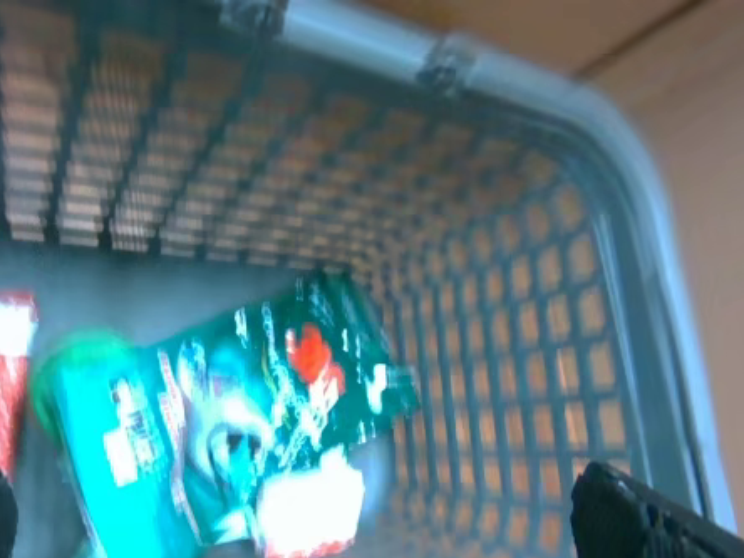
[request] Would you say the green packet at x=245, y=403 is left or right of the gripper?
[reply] left
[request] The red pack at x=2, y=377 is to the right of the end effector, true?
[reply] no
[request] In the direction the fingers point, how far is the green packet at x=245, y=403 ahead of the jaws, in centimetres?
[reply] 25.2
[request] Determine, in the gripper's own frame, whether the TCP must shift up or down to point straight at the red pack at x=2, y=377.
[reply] down
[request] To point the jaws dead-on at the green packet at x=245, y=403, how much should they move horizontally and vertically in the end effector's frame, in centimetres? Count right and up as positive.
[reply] -3.7, -16.7
